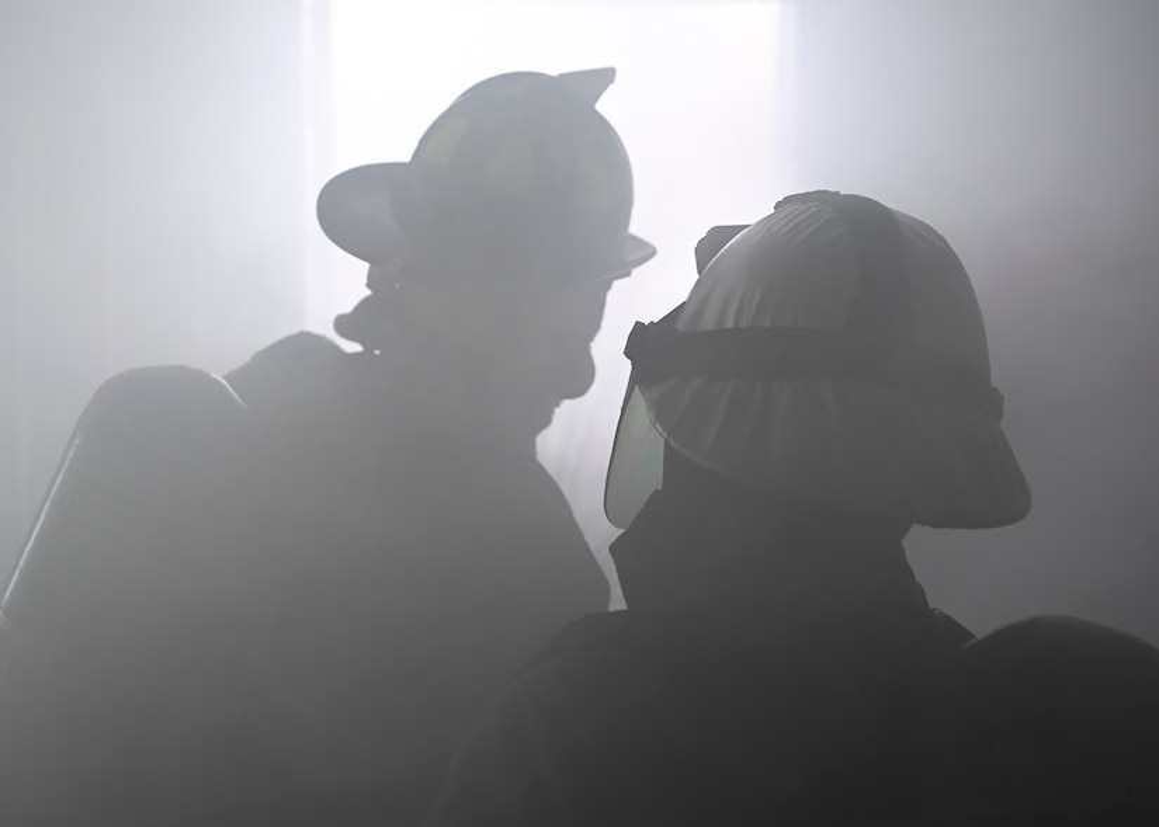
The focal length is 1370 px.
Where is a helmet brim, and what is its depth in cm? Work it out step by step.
Location: (382, 228)
Edges: (318, 202), (649, 259)
Span in pixels = √((649 − 318)² + (259 − 202)²) = 336 px
Physical span ≈ 31.3 cm
Distance = focal length × physical span ÷ span in pixels = 1370 × 31.3 ÷ 336 = 127.6 cm
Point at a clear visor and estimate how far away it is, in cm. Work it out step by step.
Location: (632, 461)
Edges: (624, 527), (638, 386)
Span in pixels = √((638 − 624)² + (527 − 386)²) = 142 px
Physical span ≈ 10.3 cm
Distance = focal length × physical span ÷ span in pixels = 1370 × 10.3 ÷ 142 = 99.4 cm
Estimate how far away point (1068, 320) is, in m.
1.154
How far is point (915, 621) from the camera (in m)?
0.804
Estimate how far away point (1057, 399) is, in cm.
114.3
